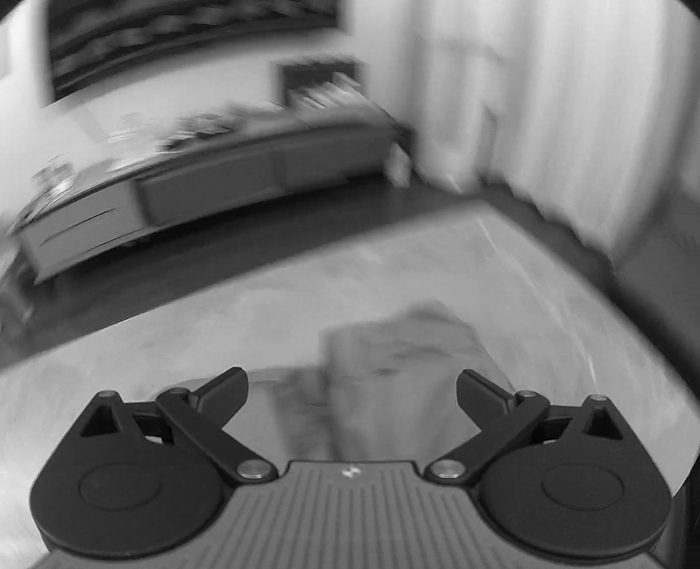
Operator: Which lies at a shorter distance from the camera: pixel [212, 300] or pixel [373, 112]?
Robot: pixel [212, 300]
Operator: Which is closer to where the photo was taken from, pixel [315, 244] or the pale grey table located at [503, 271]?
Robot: the pale grey table located at [503, 271]
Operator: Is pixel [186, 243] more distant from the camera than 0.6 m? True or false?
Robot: true
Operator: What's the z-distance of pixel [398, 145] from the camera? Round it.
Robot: 1.4 m
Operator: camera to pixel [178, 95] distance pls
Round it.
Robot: 1.1 m
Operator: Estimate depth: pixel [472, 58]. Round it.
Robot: 1.2 m
